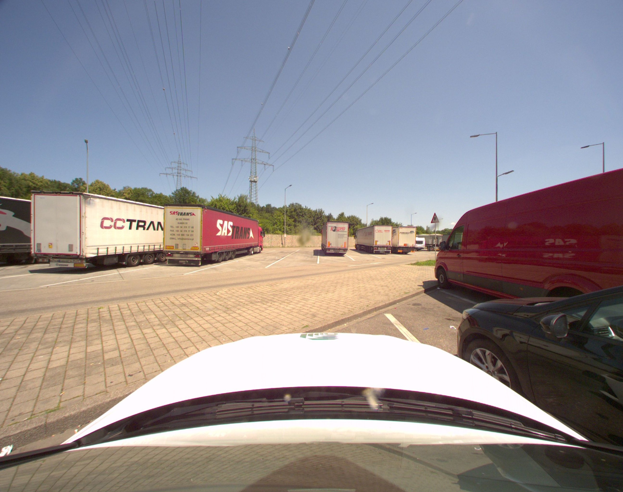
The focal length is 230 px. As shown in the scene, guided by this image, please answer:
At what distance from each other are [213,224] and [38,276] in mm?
8506

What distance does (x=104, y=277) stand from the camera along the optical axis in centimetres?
1100

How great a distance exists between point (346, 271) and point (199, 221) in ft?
31.7

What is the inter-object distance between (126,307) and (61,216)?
422 inches

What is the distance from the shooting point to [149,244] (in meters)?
15.9

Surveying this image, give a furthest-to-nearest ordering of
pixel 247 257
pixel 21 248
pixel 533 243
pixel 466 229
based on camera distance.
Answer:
1. pixel 247 257
2. pixel 21 248
3. pixel 466 229
4. pixel 533 243

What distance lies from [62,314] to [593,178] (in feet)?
31.0

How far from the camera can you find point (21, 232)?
45.6 ft

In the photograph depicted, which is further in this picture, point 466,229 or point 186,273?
point 186,273

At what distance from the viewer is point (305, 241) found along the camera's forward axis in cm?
5308

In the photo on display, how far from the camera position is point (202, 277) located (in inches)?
432

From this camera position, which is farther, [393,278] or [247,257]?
[247,257]

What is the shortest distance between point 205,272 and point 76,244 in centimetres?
594

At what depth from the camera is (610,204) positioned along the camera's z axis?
3.18m

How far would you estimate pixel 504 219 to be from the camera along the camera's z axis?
5.17 m

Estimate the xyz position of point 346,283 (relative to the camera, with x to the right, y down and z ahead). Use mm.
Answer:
(1113, 1359, 8324)

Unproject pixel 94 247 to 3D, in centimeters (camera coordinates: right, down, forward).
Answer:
(-1154, 12, 1215)

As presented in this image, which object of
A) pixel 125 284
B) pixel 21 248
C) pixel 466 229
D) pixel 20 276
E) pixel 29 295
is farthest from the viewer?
pixel 21 248

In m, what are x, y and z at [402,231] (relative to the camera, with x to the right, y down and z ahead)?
(12.14, -1.78, 32.77)

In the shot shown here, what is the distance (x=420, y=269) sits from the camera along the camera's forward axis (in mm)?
12430

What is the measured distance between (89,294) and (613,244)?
39.0ft

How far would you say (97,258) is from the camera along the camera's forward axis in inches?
500

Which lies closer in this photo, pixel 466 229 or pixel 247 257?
pixel 466 229
